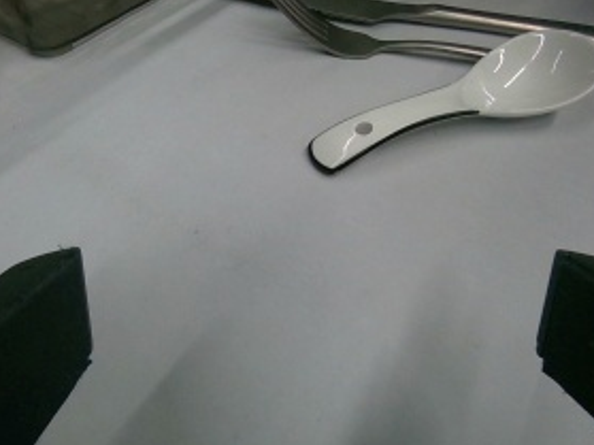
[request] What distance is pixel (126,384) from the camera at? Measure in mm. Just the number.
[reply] 112
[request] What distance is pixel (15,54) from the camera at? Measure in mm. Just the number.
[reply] 188
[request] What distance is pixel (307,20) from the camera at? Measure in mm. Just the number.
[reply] 213
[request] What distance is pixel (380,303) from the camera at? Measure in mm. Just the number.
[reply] 137
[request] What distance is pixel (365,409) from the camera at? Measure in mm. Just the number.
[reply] 117
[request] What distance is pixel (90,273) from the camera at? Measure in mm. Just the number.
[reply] 130
